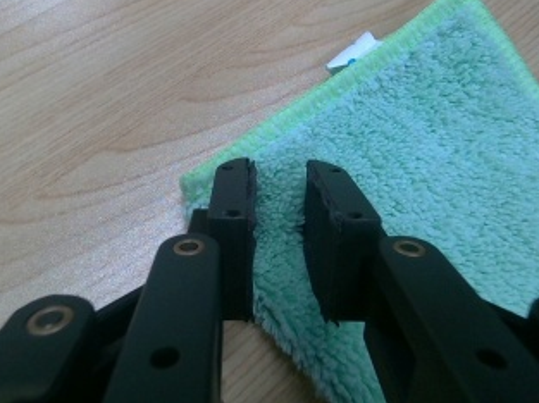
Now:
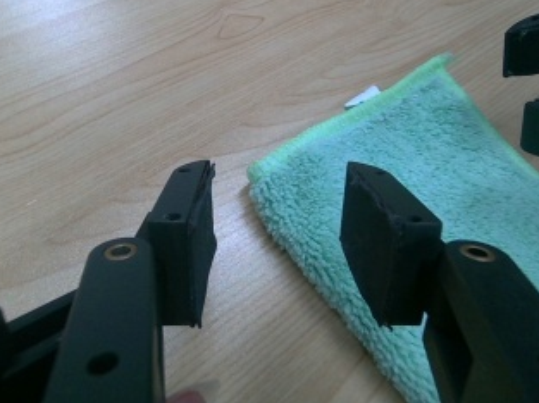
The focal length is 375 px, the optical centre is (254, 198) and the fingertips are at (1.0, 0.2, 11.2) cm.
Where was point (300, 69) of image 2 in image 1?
[265, 15]
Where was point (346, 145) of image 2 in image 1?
[321, 134]
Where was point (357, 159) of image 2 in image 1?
[333, 150]
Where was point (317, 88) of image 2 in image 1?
[288, 41]
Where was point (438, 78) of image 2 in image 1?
[467, 12]
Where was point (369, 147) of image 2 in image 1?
[356, 128]
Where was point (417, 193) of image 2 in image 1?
[426, 191]
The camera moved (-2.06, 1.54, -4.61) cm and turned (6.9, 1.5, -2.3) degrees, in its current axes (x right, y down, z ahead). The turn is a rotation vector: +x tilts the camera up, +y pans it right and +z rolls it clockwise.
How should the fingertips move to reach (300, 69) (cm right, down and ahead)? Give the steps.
Match in image 1: (265, 15)
Lens distortion: small
With the camera's turn undone = (265, 15) rotated by (-6.9, -1.5, 2.3) degrees = (261, 68)
Parallax in x = 261 − 300 = -39 px
Pixels from centre = 261 − 254 = 7 px
Depth = (focal length × move right − pixels from centre × move ahead) / parallax = (375 × (-2.06) − 7 × (-4.61)) / (-39) = (-772.5 − (-32.27)) / (-39) = -740.23 / (-39) = 19.0 cm
Right of the camera = (x − centre x) × depth / focal length = (300 − 254) × 19.0 / 375 = 2.3 cm
Down from the camera = (y − centre y) × depth / focal length = (69 − 198) × 19.0 / 375 = -6.5 cm
Offset = (right, down, depth) − fingertips = (2.3, -6.5, 19.0) − (1.0, 0.2, 11.2) = (1.3, -6.7, 7.8) cm
Would the fingertips close on that exact spot? no
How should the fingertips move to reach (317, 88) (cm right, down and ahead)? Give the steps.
Match in image 1: (288, 41)
Lens distortion: small
With the camera's turn undone = (288, 41) rotated by (-6.9, -1.5, 2.3) degrees = (282, 93)
Parallax in x = 282 − 317 = -35 px
Pixels from centre = 282 − 254 = 28 px
Depth = (focal length × move right − pixels from centre × move ahead) / parallax = (375 × (-2.06) − 28 × (-4.61)) / (-35) = (-772.5 − (-129.08)) / (-35) = -643.42 / (-35) = 18.4 cm
Right of the camera = (x − centre x) × depth / focal length = (317 − 254) × 18.4 / 375 = 3.1 cm
Down from the camera = (y − centre y) × depth / focal length = (88 − 198) × 18.4 / 375 = -5.4 cm
Offset = (right, down, depth) − fingertips = (3.1, -5.4, 18.4) − (1.0, 0.2, 11.2) = (2.1, -5.6, 7.2) cm
Would the fingertips close on that exact spot? no
